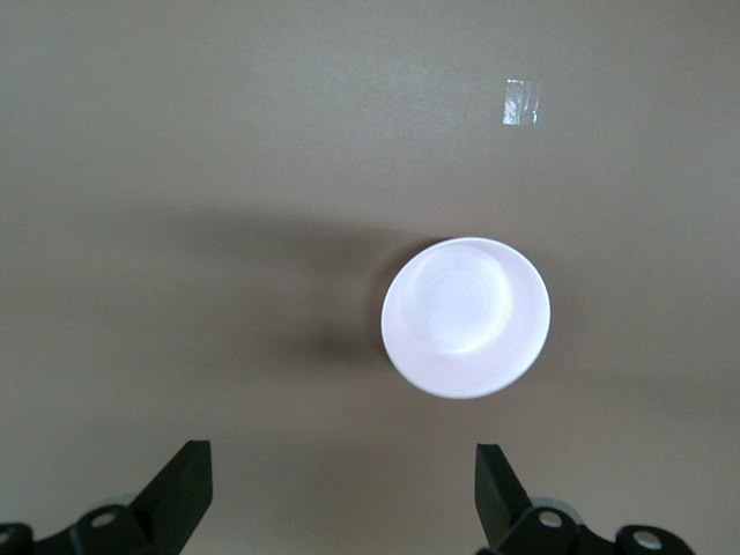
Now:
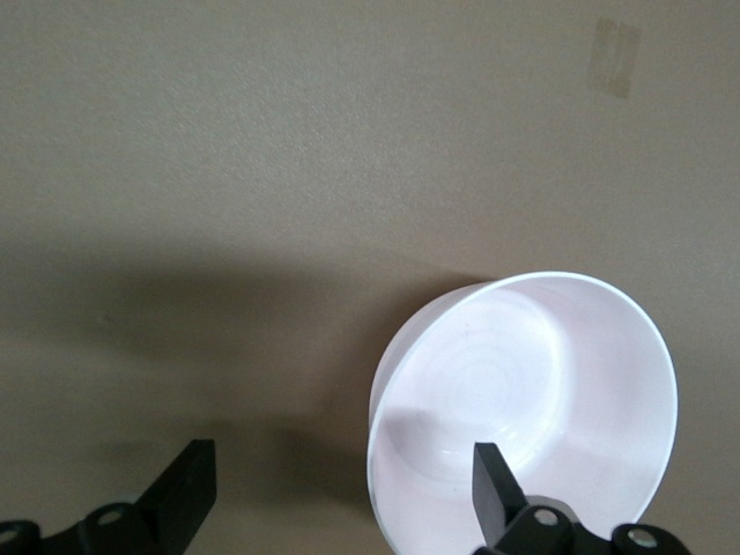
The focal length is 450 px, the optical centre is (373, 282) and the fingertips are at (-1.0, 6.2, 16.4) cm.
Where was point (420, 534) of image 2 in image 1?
[415, 366]
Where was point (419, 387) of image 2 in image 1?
[419, 297]
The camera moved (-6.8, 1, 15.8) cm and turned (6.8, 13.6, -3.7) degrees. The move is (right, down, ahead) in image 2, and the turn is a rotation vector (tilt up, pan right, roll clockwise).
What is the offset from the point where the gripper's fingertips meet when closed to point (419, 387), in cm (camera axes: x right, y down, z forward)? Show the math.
Same point in image 1: (419, 297)
Lens distortion: small
Corrected for the turn = (419, 297) rotated by (-6.8, -13.6, 3.7) degrees = (309, 351)
Parallax in x = 309 - 419 = -110 px
Pixels from centre = 309 - 373 = -64 px
Depth = (focal length × move right - pixels from centre × move ahead) / parallax = (450 × (-6.8) - (-64) × 15.8) / (-110) = (-3060 - (-1011.2)) / (-110) = -2048.8 / (-110) = 18.6 cm
Right of the camera = (x - centre x) × depth / focal length = (419 - 373) × 18.6 / 450 = 1.9 cm
Down from the camera = (y - centre y) × depth / focal length = (387 - 282) × 18.6 / 450 = 4.3 cm
Offset = (right, down, depth) - fingertips = (1.9, 4.3, 18.6) - (-1.0, 6.2, 16.4) = (2.9, -1.9, 2.2) cm
Would the fingertips close on that exact spot? no
